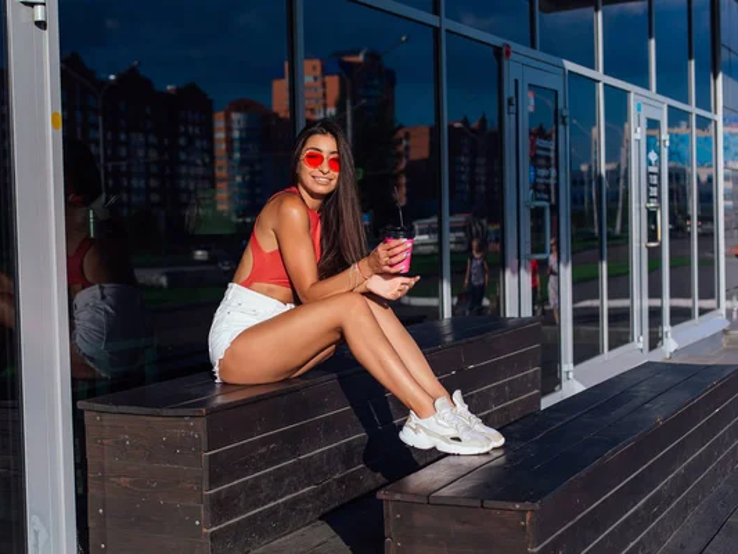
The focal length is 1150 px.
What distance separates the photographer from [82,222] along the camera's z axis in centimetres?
375

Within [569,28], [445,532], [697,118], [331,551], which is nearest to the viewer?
[445,532]

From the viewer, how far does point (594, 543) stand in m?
3.11

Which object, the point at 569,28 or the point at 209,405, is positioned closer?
the point at 209,405

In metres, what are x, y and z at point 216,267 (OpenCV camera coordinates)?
(-0.57, -0.03, 4.31)

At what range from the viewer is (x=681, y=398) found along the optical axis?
13.7ft

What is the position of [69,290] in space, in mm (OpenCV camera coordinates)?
(-971, 43, 3708)

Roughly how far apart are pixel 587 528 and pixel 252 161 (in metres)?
2.02

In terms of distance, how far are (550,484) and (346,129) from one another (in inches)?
102

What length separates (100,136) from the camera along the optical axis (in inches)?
145

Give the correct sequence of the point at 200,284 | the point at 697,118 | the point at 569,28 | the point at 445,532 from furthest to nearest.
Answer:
the point at 697,118 > the point at 569,28 > the point at 200,284 > the point at 445,532

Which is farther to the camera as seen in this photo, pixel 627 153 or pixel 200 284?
pixel 627 153

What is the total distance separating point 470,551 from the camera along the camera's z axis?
2.79 m

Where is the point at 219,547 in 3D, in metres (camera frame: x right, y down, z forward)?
(-0.42, 0.77, 3.25)

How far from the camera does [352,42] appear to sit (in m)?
5.20

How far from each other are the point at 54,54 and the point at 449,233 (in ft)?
10.3

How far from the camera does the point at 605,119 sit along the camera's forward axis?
27.7 feet

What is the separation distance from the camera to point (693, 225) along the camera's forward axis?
10966mm

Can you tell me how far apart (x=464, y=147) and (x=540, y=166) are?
1.08 metres

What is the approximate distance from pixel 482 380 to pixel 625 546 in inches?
60.2

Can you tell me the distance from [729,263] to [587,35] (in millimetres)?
5782

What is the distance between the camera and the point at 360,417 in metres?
3.99

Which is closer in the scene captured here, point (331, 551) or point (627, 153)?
point (331, 551)
